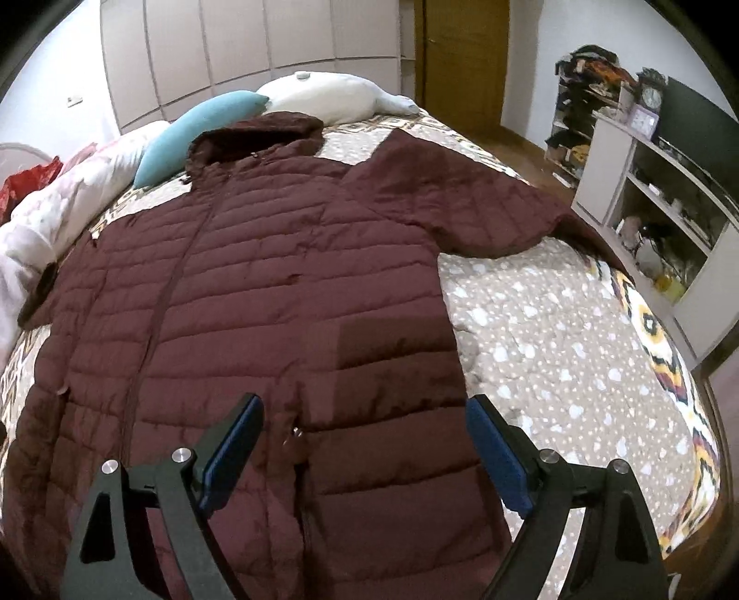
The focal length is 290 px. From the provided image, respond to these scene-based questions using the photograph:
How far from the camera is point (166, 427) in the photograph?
151 millimetres

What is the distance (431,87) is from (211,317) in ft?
9.23

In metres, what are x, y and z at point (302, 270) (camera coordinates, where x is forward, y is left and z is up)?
(0.223, 0.050, 0.039)

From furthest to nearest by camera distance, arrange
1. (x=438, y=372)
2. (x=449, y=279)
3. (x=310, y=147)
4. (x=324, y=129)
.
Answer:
(x=324, y=129)
(x=310, y=147)
(x=449, y=279)
(x=438, y=372)

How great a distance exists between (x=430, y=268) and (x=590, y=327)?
16.4 centimetres

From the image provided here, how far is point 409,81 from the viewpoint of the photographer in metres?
1.79

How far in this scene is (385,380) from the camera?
16.0 centimetres

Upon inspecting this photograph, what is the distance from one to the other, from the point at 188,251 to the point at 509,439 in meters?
0.33

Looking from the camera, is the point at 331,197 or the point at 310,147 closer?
the point at 331,197

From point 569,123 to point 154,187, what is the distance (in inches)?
90.12

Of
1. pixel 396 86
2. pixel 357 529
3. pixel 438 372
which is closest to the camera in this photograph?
pixel 357 529

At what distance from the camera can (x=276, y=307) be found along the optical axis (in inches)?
8.02

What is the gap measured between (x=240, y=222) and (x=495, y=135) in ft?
10.18

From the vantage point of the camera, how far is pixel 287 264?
9.02 inches

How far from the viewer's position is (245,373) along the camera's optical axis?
0.570 ft

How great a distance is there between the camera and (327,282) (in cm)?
21.2

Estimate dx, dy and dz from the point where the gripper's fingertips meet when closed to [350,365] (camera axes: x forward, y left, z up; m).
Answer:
(0.040, 0.010, 0.008)

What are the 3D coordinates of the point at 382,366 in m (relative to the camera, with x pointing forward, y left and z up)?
(0.165, -0.010, -0.028)

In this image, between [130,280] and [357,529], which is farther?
[130,280]

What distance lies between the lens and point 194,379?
0.568 feet

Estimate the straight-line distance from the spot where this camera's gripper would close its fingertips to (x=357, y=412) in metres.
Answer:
0.03

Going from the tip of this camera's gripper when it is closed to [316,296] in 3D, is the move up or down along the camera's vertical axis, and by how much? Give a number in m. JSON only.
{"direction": "up", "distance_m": 0.053}

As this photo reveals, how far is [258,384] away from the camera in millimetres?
168

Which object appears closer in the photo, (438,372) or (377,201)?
(438,372)

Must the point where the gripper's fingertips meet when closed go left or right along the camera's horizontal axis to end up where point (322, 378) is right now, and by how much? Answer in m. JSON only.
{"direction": "left", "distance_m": 0.027}

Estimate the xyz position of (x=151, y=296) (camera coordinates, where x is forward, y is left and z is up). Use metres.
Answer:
(0.228, 0.217, 0.023)

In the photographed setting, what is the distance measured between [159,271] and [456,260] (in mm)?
314
